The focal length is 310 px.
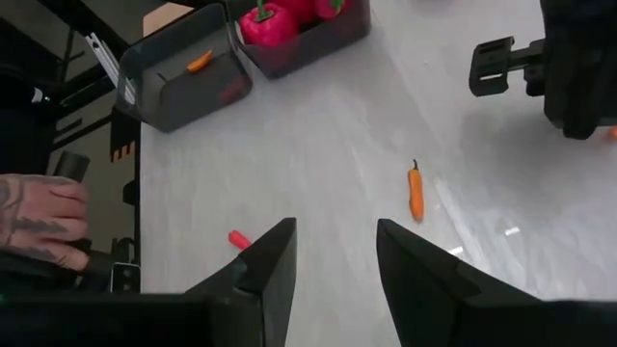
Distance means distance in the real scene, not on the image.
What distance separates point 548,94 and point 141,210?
0.511m

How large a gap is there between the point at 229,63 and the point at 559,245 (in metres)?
0.432

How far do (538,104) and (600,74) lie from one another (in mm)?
140

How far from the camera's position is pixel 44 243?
34.5 cm

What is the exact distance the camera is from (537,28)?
1.219 feet

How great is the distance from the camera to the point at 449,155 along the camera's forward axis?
348 mm

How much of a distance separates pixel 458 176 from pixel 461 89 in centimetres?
11.5

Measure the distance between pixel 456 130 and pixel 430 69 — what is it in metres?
0.096

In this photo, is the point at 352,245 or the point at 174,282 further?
the point at 174,282

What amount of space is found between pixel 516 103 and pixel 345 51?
0.775 feet

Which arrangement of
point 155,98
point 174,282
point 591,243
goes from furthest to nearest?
point 155,98 > point 174,282 > point 591,243

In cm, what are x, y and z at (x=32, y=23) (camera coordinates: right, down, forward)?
(-254.4, -138.8, 284.7)

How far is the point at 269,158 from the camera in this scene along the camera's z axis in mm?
431

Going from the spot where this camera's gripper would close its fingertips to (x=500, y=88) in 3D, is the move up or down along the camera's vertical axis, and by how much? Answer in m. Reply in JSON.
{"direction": "up", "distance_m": 0.099}

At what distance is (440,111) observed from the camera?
372mm

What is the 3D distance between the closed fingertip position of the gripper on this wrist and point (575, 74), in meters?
0.223

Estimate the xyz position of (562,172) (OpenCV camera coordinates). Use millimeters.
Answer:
(248, -3, 303)

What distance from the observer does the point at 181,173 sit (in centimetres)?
47.5

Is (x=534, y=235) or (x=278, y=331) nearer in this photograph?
(x=278, y=331)

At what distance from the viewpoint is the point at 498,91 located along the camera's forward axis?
0.291 m

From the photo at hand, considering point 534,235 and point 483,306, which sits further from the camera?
point 534,235

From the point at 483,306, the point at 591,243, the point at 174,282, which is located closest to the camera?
the point at 483,306

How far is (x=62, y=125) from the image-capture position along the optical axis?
2.261 meters

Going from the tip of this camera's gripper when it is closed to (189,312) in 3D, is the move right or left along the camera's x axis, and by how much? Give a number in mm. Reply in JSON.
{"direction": "left", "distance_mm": 24}

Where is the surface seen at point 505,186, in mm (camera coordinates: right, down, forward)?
(200, 12, 315)

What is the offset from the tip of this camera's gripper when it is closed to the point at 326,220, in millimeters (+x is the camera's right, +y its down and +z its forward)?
(9, 35, 258)

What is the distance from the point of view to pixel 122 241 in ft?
1.439
